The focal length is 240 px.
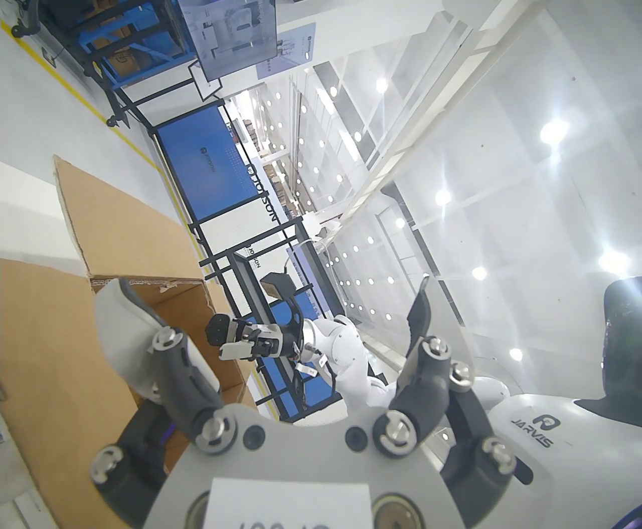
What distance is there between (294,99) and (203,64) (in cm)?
341.0

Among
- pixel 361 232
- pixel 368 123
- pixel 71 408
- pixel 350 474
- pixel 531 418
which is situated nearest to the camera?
pixel 350 474

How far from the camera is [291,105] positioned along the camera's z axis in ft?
16.872

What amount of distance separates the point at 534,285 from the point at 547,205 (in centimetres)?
139.2

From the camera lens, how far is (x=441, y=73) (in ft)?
11.774

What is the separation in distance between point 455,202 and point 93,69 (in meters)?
5.497

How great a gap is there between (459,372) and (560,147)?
493.2 centimetres

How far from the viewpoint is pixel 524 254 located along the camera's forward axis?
3.920 m

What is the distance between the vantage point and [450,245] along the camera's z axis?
5008 mm

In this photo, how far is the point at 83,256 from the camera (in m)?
0.200

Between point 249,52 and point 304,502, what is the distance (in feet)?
10.333

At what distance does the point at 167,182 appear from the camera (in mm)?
3115

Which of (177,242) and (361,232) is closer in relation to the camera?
(177,242)

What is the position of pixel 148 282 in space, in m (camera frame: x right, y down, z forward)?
(-0.205, 0.018, 0.305)

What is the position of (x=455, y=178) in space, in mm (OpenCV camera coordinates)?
(2811, -1716, 4444)

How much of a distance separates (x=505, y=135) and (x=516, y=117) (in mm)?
267

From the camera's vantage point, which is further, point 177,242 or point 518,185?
point 518,185

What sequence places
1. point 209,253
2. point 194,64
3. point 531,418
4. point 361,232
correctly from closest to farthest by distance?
point 531,418 → point 194,64 → point 209,253 → point 361,232

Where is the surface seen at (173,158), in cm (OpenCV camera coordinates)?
(-186.0, -154.0, 326.7)

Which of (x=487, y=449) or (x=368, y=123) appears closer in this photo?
(x=487, y=449)

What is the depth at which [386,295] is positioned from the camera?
22.253ft

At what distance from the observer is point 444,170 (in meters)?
4.556

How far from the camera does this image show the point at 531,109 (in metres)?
3.162
